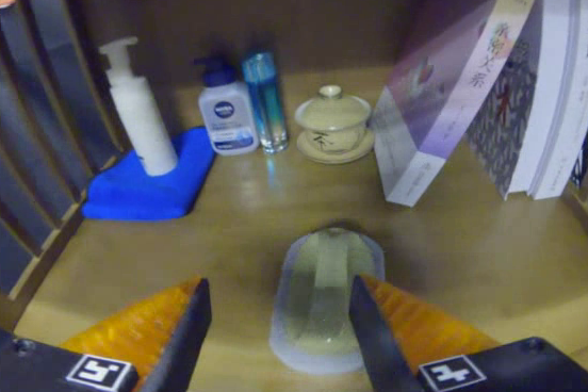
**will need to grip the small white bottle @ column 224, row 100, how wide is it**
about 5.9 cm

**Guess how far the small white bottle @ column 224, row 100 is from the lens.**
about 37.1 cm

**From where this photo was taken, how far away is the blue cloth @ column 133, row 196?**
about 33.5 cm

